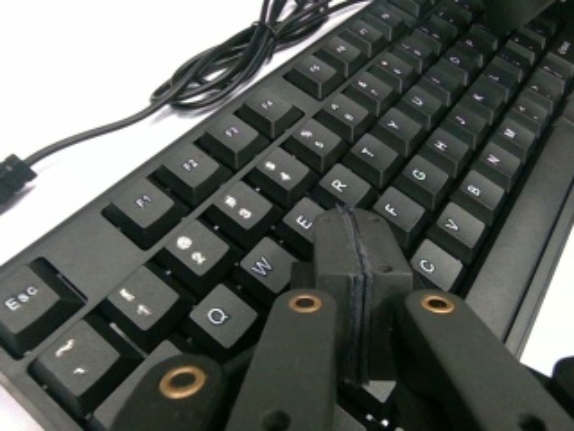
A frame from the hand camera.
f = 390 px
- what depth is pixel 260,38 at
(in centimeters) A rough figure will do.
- 18 cm
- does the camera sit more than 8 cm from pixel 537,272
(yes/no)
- Yes
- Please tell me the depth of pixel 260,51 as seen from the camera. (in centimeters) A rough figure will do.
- 18 cm
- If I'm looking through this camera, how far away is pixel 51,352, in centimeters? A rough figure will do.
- 9 cm
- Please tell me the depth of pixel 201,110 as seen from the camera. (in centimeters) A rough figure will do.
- 17 cm
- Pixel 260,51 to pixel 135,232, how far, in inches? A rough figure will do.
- 4 in
